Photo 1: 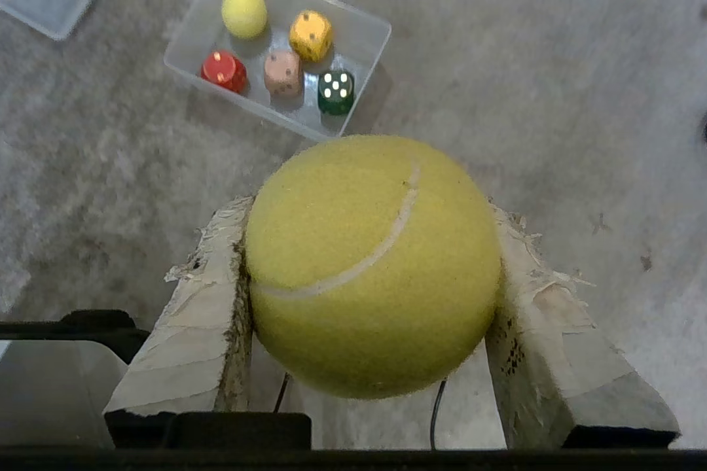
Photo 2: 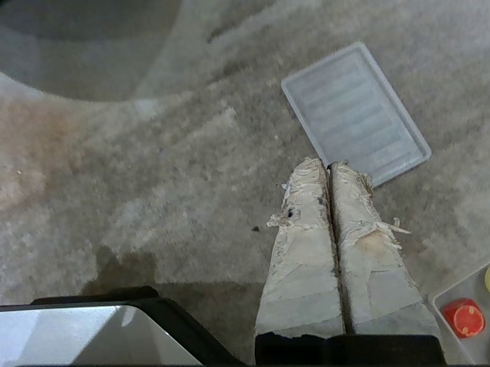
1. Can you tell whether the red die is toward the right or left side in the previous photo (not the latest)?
left
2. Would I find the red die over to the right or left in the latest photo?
right
